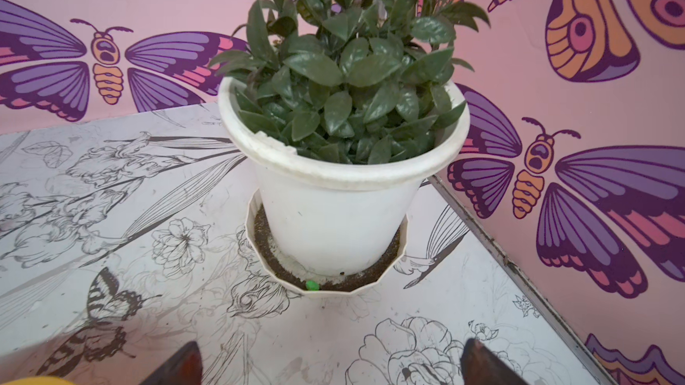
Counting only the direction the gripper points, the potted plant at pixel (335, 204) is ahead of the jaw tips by 8.2 cm.
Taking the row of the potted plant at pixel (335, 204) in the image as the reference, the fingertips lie below it.
